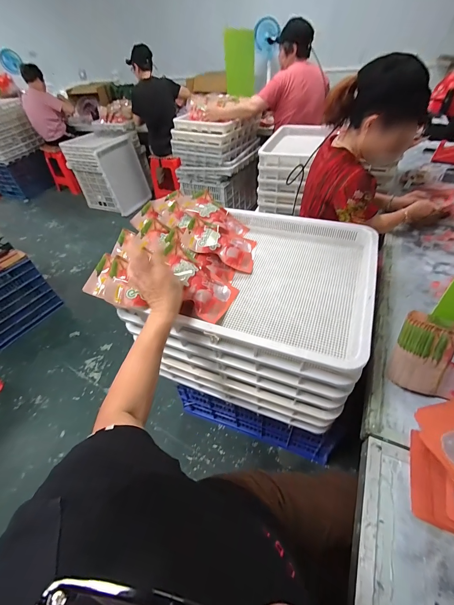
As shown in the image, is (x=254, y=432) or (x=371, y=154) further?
(x=254, y=432)

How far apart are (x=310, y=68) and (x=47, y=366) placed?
8.256 feet

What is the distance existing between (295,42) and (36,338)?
8.187 feet

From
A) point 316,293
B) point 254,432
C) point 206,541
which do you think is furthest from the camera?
point 254,432

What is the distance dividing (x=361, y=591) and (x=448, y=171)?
169.5 centimetres

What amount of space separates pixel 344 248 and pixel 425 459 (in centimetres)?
55.2

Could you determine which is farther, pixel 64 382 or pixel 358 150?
pixel 64 382

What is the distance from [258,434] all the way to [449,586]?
796 mm

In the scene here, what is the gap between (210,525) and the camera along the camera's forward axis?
534 mm

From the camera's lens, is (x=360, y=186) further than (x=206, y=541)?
Yes

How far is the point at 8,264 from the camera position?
1565 mm

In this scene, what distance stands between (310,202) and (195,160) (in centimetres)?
145.8

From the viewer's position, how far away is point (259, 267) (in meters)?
0.764

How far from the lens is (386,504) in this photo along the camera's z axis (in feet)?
1.617

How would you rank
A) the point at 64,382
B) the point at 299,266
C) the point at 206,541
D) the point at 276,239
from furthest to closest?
the point at 64,382
the point at 276,239
the point at 299,266
the point at 206,541

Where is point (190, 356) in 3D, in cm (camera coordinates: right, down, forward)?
(-10.3, 15.2, 73.7)

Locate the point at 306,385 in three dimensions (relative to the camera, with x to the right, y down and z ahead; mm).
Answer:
(178, 187, 590)

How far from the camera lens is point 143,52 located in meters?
2.098

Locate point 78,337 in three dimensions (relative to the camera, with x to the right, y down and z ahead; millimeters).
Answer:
(-974, 232, 1726)

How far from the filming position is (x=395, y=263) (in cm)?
96.2

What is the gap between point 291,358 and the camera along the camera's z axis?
1.786 ft

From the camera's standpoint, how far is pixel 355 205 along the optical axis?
0.856 metres

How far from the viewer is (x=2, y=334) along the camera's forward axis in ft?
5.268
